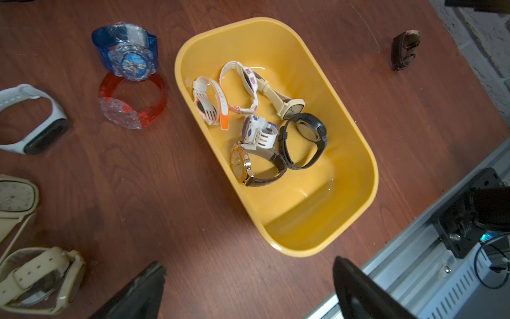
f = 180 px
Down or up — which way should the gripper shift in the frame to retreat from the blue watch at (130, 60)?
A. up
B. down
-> B.
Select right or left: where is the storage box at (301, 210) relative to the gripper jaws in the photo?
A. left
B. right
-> B.
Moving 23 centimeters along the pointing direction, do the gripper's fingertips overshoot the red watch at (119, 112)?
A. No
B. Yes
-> B.
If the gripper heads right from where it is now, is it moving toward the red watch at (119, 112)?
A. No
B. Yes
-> A.
